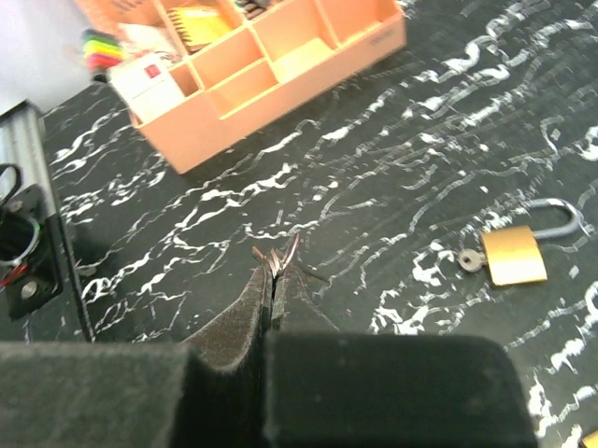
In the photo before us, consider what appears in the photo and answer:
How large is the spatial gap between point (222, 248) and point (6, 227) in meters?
0.27

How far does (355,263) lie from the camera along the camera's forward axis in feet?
1.25

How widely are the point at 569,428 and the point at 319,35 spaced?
1.550ft

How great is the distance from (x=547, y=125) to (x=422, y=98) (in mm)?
127

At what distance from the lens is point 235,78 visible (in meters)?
0.47

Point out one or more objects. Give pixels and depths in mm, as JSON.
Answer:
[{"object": "small key", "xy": [468, 260], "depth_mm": 349}]

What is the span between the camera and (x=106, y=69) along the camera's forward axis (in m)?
0.45

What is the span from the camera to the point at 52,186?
57.2 centimetres

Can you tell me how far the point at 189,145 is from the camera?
1.562 feet

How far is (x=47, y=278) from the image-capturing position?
1.576ft

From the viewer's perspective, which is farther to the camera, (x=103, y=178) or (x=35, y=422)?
(x=103, y=178)

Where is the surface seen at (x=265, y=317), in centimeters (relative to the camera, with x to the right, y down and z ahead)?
(-0.8, 2.2, 9.6)

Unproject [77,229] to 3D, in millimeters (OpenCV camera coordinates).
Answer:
(-284, 7, 514)

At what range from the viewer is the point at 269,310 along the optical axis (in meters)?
0.10

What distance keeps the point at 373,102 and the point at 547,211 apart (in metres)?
0.22

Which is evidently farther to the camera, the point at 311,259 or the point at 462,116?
the point at 462,116

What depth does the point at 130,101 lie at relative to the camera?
427 mm

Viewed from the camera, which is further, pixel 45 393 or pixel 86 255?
pixel 86 255
